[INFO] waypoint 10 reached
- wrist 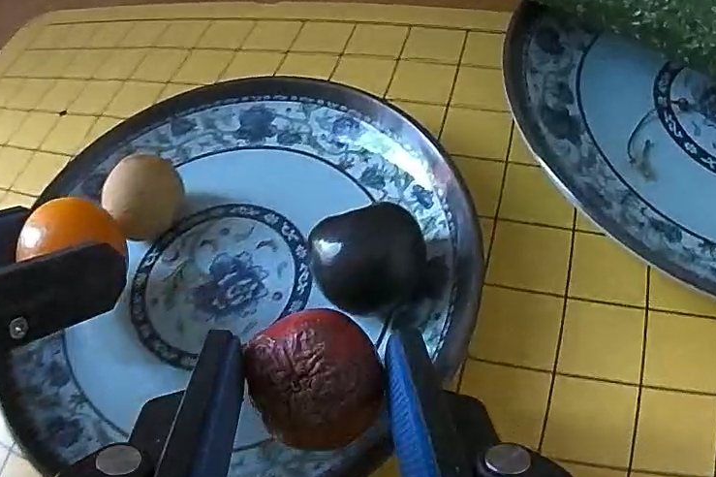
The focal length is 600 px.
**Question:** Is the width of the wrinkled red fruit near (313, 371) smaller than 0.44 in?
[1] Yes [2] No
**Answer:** [2]

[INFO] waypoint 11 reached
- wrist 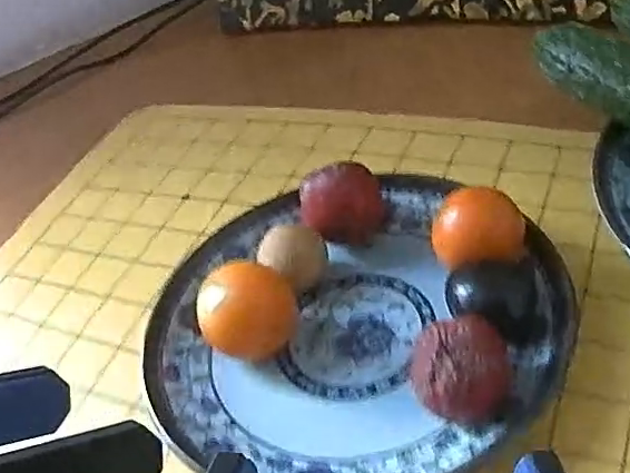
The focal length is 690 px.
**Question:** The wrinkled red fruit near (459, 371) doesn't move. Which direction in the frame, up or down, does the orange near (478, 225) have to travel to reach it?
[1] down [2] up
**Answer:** [1]

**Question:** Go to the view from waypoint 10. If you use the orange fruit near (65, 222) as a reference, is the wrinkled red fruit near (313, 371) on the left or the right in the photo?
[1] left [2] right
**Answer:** [2]

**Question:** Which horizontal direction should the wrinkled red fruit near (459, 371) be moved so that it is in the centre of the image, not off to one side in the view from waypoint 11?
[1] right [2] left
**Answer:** [2]

